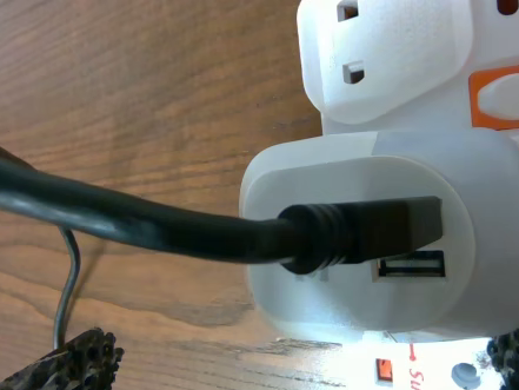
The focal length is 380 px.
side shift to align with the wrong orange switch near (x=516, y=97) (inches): right by 2.2
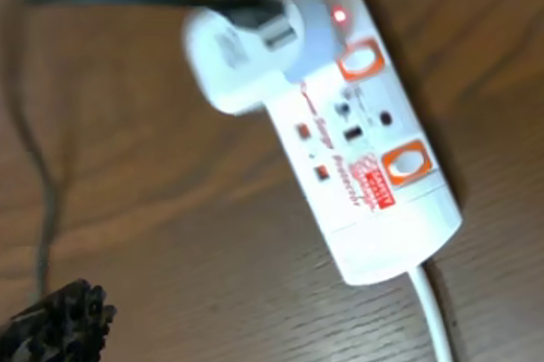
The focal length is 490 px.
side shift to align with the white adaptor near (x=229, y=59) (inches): left by 1.7
